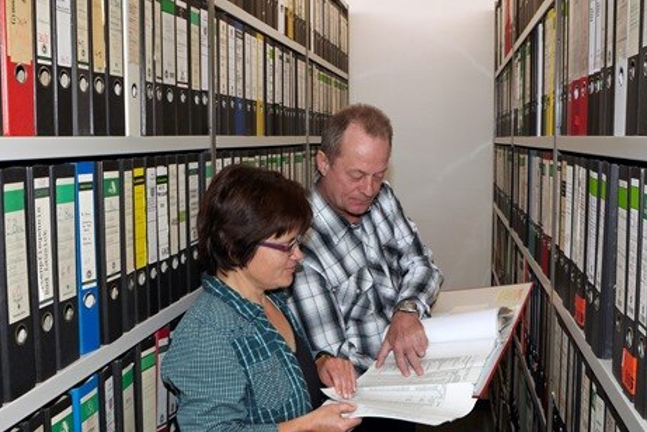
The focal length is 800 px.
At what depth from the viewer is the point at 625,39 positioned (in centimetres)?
119

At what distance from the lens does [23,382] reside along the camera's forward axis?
1145 millimetres

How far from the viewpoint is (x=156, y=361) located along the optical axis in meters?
1.69

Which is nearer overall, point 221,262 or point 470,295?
point 221,262

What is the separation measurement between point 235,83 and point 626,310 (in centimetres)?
139

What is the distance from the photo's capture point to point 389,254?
7.47 feet

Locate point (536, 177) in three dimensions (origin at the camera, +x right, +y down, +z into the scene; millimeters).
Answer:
(638, -115, 2386)

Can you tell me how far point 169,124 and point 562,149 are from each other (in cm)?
87

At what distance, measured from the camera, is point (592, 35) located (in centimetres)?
147

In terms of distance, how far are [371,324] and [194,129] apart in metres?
0.67

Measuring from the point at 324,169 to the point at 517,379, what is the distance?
4.43 feet

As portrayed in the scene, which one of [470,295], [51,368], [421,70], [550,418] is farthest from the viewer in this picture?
[421,70]

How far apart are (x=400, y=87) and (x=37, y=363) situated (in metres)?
3.68

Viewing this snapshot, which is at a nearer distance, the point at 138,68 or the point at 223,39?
the point at 138,68

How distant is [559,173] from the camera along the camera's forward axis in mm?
1837

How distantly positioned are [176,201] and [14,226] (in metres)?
0.66

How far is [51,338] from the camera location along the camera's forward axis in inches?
48.5

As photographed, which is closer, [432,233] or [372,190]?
[372,190]

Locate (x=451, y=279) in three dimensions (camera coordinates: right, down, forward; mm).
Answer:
(749, 375, 4659)

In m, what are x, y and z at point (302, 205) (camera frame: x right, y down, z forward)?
(-0.04, -0.02, 1.54)

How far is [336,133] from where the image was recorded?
6.81 feet

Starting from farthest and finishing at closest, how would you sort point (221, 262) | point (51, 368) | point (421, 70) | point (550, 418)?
point (421, 70) → point (550, 418) → point (221, 262) → point (51, 368)

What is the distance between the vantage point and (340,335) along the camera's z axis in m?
1.94
